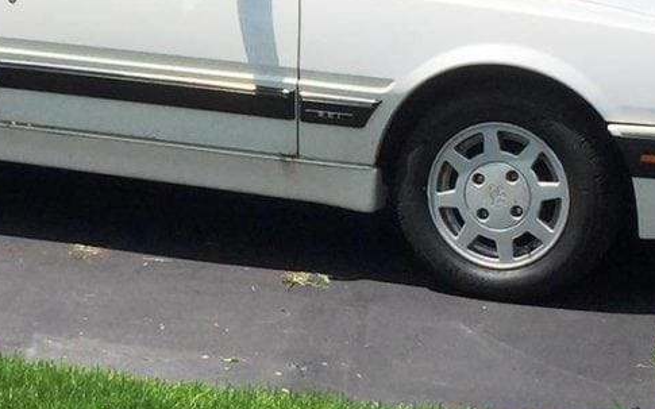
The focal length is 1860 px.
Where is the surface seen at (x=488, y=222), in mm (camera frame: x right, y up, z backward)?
(549, -59, -6438)

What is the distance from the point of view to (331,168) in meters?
6.53

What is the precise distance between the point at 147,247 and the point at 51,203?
79cm

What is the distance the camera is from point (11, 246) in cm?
700

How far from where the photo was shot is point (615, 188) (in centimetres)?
629

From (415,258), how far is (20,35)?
1.69 meters

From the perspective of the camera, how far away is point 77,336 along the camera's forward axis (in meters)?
5.93

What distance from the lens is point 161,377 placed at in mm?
5564

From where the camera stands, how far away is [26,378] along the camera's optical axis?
5.25 meters

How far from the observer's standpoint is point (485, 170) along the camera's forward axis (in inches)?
251

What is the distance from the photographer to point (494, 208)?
253 inches

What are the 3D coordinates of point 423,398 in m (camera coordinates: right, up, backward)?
(0.28, -0.57, -5.49)

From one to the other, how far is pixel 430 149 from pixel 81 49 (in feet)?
4.30

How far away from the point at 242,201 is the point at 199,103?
4.34 feet

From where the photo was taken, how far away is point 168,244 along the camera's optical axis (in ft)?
23.3

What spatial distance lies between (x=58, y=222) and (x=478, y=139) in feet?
6.18

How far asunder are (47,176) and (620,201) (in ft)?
9.38

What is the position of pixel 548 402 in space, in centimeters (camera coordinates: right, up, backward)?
(64, -57, -548)
